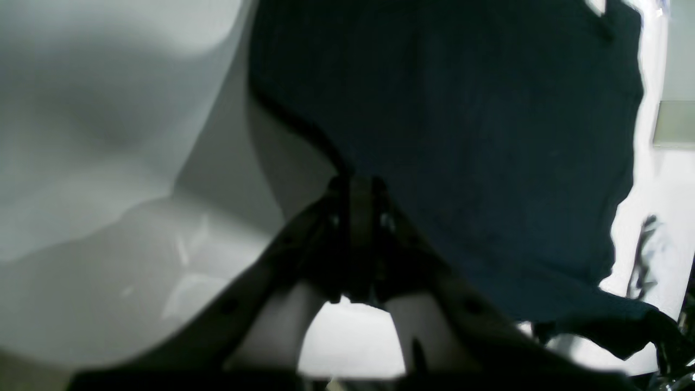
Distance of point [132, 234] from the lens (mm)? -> 159mm.
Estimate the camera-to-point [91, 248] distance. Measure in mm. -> 151mm.
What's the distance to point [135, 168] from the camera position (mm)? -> 157mm.
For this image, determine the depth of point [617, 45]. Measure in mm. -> 370mm.
